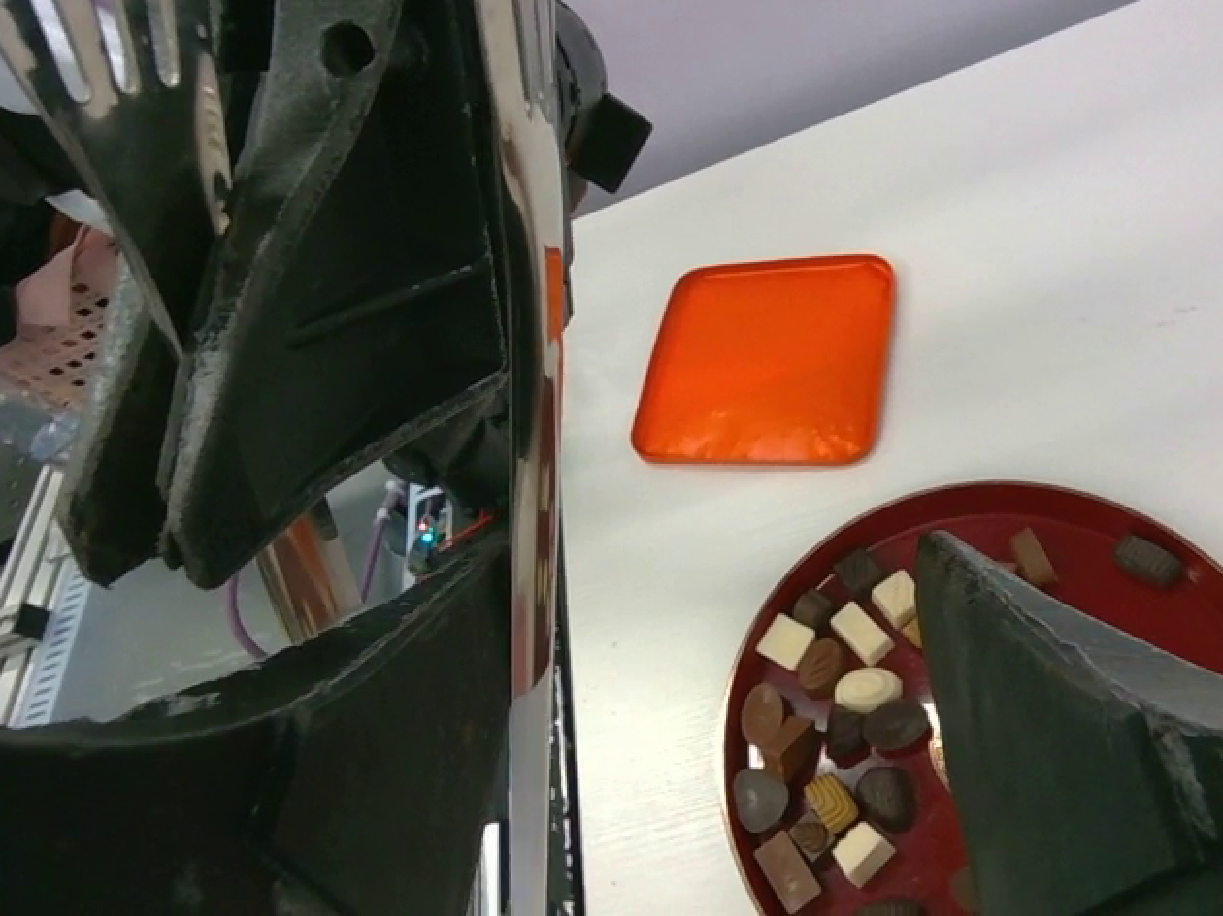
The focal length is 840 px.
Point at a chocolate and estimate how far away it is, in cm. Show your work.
Location: (884, 785)
Opposite edges: (886, 767), (886, 829)
Size in the image = 829 − 767 = 62 px
Actual size ≈ 3.1 cm
Depth = focal length × actual size ÷ size in the image = 840 × 3.1 ÷ 62 = 42.0 cm
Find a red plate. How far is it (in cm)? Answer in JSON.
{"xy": [1196, 620], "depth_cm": 45.1}
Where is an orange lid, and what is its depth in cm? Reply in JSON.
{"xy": [763, 391], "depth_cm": 62.3}
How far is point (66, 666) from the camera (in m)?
0.708
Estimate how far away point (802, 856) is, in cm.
44.0
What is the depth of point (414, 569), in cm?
63.9
